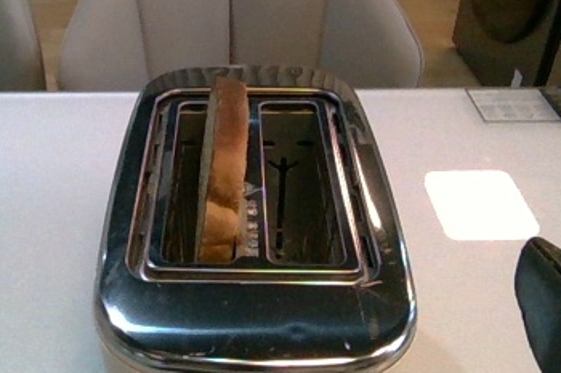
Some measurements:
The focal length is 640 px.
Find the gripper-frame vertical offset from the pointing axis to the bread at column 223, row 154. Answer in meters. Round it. Down: 0.11 meters
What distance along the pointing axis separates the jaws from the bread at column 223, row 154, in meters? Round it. ~0.19 meters
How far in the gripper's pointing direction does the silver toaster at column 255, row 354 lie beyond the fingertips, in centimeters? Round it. ~10 centimeters
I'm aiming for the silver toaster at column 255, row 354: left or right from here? Right
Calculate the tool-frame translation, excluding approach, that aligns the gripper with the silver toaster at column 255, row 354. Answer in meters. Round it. Right: 0.01 meters / down: 0.14 meters
